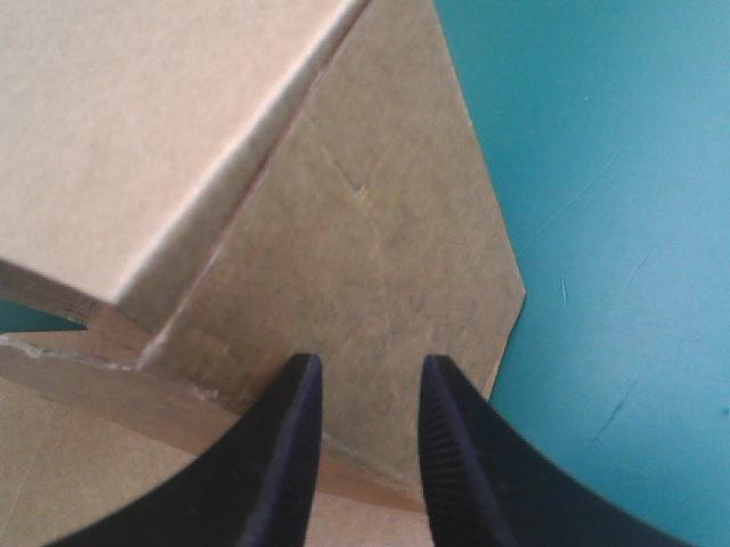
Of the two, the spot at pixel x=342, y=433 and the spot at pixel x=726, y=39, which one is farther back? The spot at pixel x=726, y=39.
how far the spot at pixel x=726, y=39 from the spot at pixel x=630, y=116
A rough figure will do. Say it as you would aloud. Five centimetres.
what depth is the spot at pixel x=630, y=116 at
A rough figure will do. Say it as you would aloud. Twenty-six centimetres.
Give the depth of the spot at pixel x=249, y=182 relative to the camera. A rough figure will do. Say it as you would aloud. Nine centimetres.
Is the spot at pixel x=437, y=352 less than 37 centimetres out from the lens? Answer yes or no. Yes.
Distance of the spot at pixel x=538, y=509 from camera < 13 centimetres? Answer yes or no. Yes.
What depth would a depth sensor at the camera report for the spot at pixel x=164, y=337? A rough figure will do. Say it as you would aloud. Nine centimetres.
